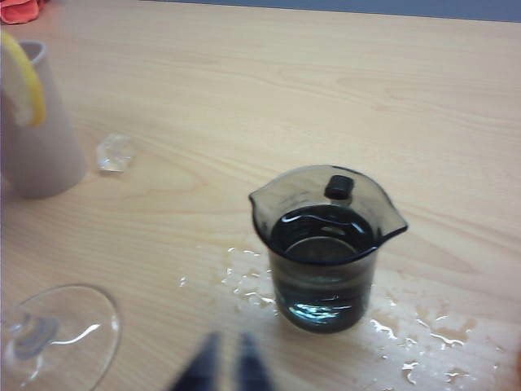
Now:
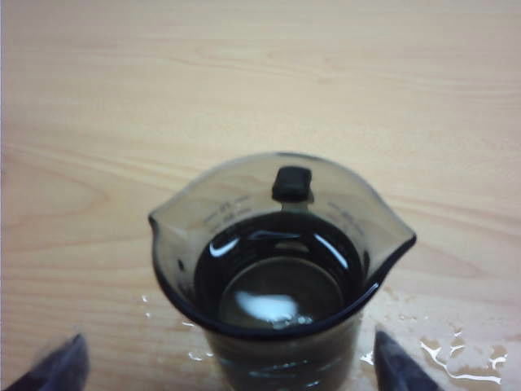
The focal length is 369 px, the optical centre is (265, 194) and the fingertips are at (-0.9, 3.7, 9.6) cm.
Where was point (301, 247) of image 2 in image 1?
[339, 231]
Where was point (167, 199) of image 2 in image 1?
[256, 188]
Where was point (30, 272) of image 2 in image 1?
[155, 227]
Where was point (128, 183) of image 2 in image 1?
[221, 175]
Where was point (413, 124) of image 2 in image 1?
[448, 152]
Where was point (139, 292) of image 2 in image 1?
[226, 249]
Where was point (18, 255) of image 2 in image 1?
[146, 215]
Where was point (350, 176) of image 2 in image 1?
[375, 186]
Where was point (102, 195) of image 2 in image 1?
[203, 181]
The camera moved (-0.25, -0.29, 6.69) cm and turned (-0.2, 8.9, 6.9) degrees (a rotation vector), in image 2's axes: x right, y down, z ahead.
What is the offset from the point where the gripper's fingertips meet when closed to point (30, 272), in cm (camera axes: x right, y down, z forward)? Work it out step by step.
Match in image 1: (155, 227)
Lens distortion: small
Without the rotation = (155, 227) rotated by (0.2, -8.9, -6.9) degrees = (94, 245)
Parallax in x = 94 - 30 = 64 px
Pixels from centre = 94 - 265 = -171 px
Depth = (focal length * move right - pixels from centre * move ahead) / parallax = (369 * (-0.25) - (-171) * 6.69) / 64 = (-92.25 - (-1143.99)) / 64 = 1051.74 / 64 = 16.4 cm
Right of the camera = (x - centre x) * depth / focal length = (30 - 265) * 16.4 / 369 = -10.4 cm
Down from the camera = (y - centre y) * depth / focal length = (272 - 194) * 16.4 / 369 = 3.5 cm
Offset = (right, down, depth) - fingertips = (-10.4, 3.5, 16.4) - (-0.9, 3.7, 9.6) = (-9.5, -0.2, 6.8) cm
Between the fingers? no
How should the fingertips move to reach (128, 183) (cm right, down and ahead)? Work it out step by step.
Match in image 1: (221, 175)
Lens distortion: small
Without the rotation = (221, 175) rotated by (0.2, -8.9, -6.9) degrees = (159, 182)
Parallax in x = 159 - 128 = 31 px
Pixels from centre = 159 - 265 = -106 px
Depth = (focal length * move right - pixels from centre * move ahead) / parallax = (369 * (-0.25) - (-106) * 6.69) / 31 = (-92.25 - (-709.14)) / 31 = 616.89 / 31 = 19.9 cm
Right of the camera = (x - centre x) * depth / focal length = (128 - 265) * 19.9 / 369 = -7.4 cm
Down from the camera = (y - centre y) * depth / focal length = (183 - 194) * 19.9 / 369 = -0.6 cm
Offset = (right, down, depth) - fingertips = (-7.4, -0.6, 19.9) - (-0.9, 3.7, 9.6) = (-6.5, -4.3, 10.3) cm
Between the fingers? no
